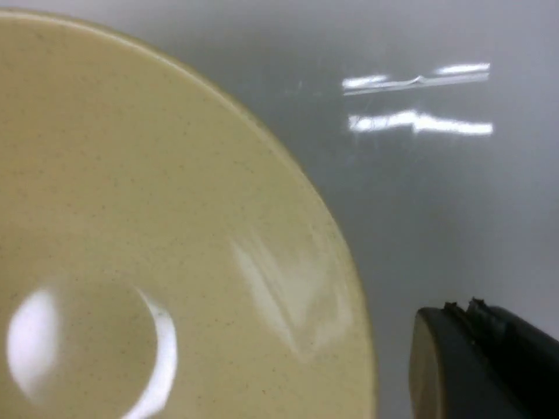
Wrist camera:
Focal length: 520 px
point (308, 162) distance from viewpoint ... 23 centimeters
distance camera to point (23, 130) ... 16 centimeters
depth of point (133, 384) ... 21 centimeters
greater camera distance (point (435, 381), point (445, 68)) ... point (445, 68)
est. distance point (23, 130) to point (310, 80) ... 11 centimeters
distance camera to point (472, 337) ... 10 centimeters
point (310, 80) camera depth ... 22 centimeters
